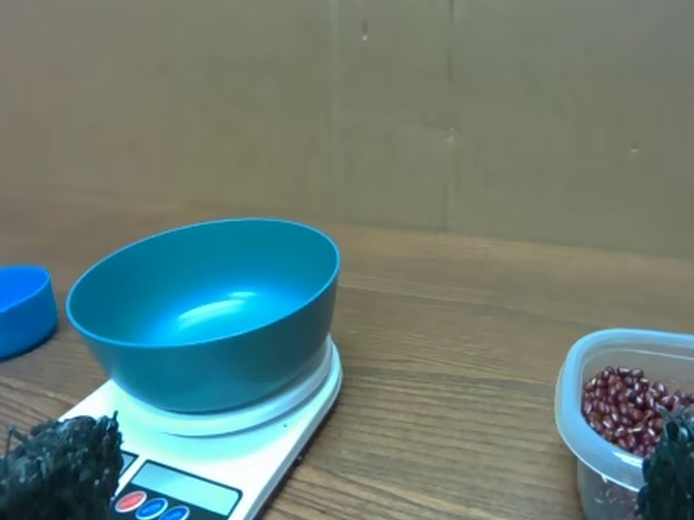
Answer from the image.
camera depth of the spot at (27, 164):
91 cm
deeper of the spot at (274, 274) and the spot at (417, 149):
the spot at (417, 149)
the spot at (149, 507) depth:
30 cm
